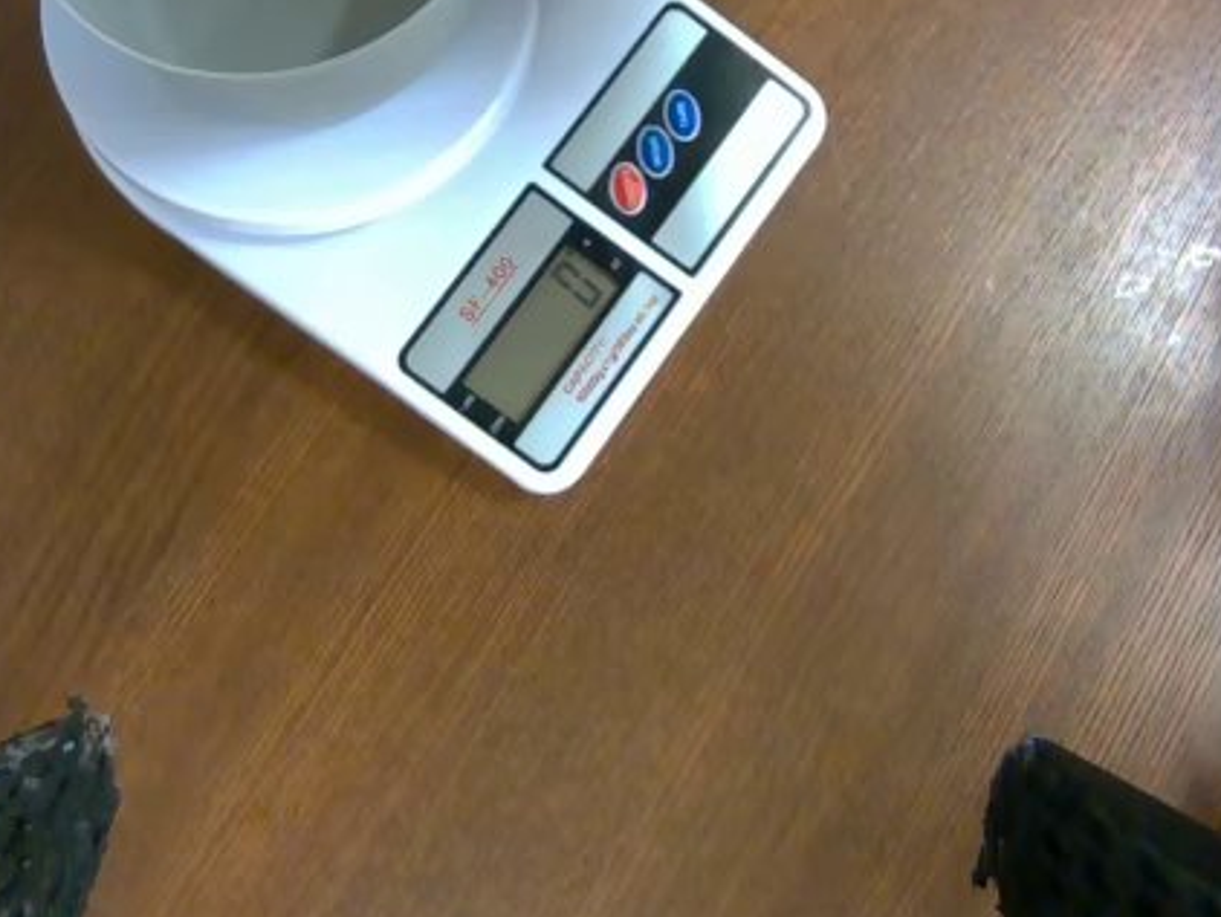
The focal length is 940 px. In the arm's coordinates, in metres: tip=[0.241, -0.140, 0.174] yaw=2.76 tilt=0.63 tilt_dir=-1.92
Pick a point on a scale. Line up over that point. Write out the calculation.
Scale: pixel (490, 229)
Going straight down, the gripper lands at: (577, 670)
Error right in the picture ≈ -0.026 m
Error up in the picture ≈ 0.129 m
Picture right, in the arm's axes = (cos(yaw), sin(yaw)) = (cos(2.76), sin(2.76)) = (-0.928, 0.372)
Picture up, in the arm's axes = (-sin(yaw), cos(yaw)) = (-0.372, -0.928)
Move = error right × picture right + error up × picture up = -0.026 × (-0.928, 0.372) + 0.129 × (-0.372, -0.928) = (-0.024, -0.129) m
Target = tip + move = (0.241, -0.140) + (-0.024, -0.129) = (0.217, -0.269) m
Length of the move = √((-0.024)² + (-0.129)²) = 0.131 m
Already lined up (within 0.02 m)? 0.131 ≥ 0.02, so no
